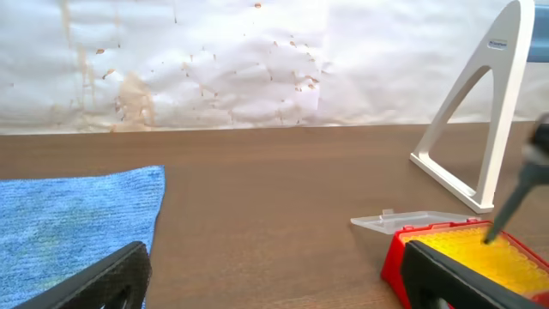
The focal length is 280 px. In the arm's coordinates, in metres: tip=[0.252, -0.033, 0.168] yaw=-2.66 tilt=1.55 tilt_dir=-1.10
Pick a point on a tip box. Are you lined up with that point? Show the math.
Tip box: pixel (469, 247)
Where the gripper would land if lowered straight down: below the image
Error right in the image ≈ 0.195 m
Error up in the image ≈ 0.138 m
Image right, in the arm's axes = (cos(yaw), sin(yaw)) = (cos(-2.66), sin(-2.66)) = (-0.886, -0.463)
Image up, in the arm's axes = (-sin(yaw), cos(yaw)) = (0.463, -0.886)
Move = error right * image right + error up * image up = 0.195 * (-0.886, -0.463) + 0.138 * (0.463, -0.886) = (-0.109, -0.213) m
New position = tip + move = (0.252, -0.033) + (-0.109, -0.213) = (0.143, -0.246) m
Distance to move = sqrt((-0.109)^2 + (-0.213)^2) = 0.239 m
Lined up (within 0.02 m)? 0.239 >= 0.02, so no
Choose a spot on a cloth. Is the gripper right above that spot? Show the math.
Cloth: pixel (73, 225)
Where the gripper would land if lowered straight down: below the image
Error right in the image ≈ -0.237 m
Error up in the image ≈ 0.173 m
Image right, in the arm's axes = (cos(yaw), sin(yaw)) = (cos(-2.66), sin(-2.66)) = (-0.886, -0.463)
Image up, in the arm's axes = (-sin(yaw), cos(yaw)) = (0.463, -0.886)
Move = error right * image right + error up * image up = -0.237 * (-0.886, -0.463) + 0.173 * (0.463, -0.886) = (0.290, -0.044) m
New position = tip + move = (0.252, -0.033) + (0.290, -0.044) = (0.542, -0.077) m
Distance to move = sqrt(0.290^2 + (-0.044)^2) = 0.293 m
Lined up (within 0.02 m)? 0.293 >= 0.02, so no
